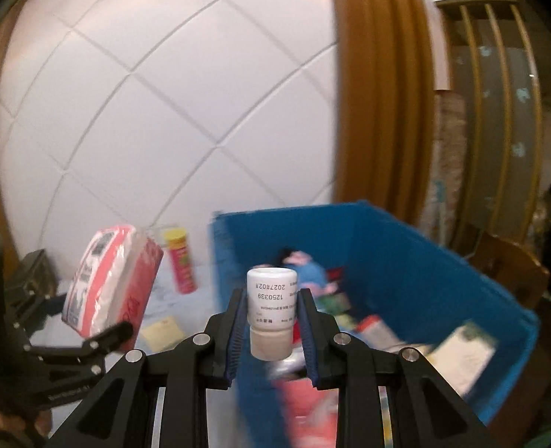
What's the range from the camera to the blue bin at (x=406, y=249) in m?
0.438m.
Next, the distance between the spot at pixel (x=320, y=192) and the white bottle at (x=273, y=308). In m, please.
0.833m.
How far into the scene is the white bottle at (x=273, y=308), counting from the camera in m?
0.107m.
